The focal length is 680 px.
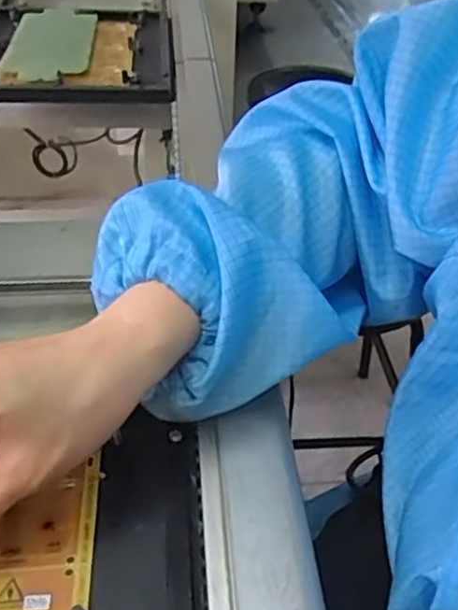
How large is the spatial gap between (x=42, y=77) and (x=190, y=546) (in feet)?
1.827

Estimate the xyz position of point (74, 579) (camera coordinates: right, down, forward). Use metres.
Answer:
(-0.066, 0.117, 0.303)

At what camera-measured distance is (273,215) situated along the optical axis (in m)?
0.357

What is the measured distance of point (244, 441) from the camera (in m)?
0.346

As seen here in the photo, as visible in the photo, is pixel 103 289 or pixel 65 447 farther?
pixel 103 289

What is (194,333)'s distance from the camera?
1.066ft

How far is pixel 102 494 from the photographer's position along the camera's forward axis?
334 millimetres

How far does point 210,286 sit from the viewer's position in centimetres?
31.8

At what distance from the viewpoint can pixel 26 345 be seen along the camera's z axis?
0.984 feet

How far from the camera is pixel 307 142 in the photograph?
38.7cm

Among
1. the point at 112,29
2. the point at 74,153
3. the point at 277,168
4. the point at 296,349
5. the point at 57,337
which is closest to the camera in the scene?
the point at 57,337

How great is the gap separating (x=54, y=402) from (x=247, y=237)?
0.373ft

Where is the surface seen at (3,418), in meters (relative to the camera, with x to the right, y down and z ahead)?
(-0.090, 0.045, 0.279)

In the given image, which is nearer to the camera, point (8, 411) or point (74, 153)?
point (8, 411)

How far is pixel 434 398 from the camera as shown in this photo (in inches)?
13.71

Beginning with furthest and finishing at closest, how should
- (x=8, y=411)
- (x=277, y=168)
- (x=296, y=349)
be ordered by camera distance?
(x=277, y=168)
(x=296, y=349)
(x=8, y=411)

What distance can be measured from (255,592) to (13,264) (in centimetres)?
46.3

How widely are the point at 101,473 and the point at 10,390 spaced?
8.2 cm

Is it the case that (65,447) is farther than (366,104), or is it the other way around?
(366,104)

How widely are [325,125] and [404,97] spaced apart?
0.176 feet

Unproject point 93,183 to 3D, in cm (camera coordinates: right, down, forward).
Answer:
(-33.6, -30.3, 170.0)

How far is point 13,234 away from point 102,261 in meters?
0.369

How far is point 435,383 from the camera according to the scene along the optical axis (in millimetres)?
345
